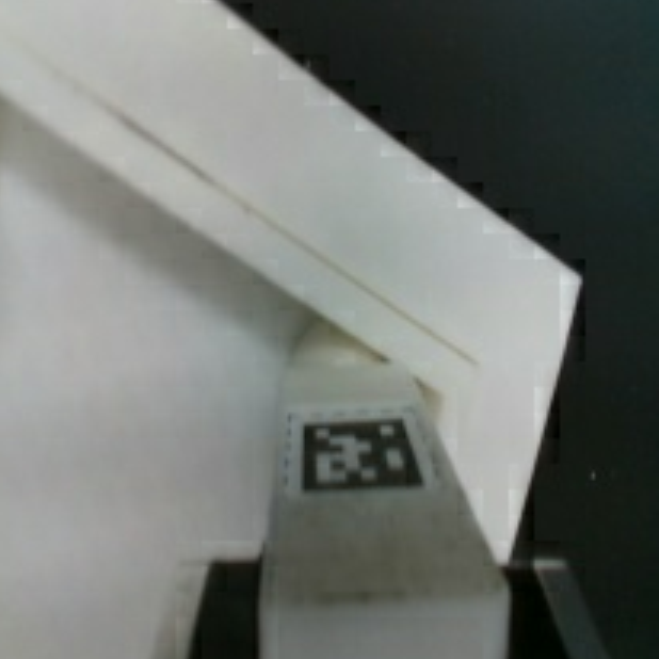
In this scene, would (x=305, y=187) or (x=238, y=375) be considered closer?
(x=305, y=187)

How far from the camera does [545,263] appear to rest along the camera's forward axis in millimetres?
128

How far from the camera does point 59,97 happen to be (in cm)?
11.3

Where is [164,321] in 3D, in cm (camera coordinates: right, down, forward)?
(-4.8, -0.1, 14.7)

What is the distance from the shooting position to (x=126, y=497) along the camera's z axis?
0.153 metres

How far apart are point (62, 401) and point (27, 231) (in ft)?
0.093

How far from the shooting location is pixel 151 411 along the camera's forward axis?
5.91 inches

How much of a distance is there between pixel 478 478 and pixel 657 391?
0.252ft

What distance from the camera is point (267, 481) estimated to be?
0.513 feet

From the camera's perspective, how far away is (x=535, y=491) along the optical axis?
0.166m

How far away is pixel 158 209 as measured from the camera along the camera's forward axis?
0.143 meters

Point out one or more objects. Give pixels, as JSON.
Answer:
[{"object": "held leg", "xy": [363, 459]}]

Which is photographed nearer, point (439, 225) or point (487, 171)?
point (439, 225)

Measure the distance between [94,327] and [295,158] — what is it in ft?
0.225

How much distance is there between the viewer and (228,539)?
158mm

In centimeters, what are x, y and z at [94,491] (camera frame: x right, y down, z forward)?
(-7.0, 2.7, 15.2)

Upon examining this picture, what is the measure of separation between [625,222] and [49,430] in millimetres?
177

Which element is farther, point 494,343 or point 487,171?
point 487,171
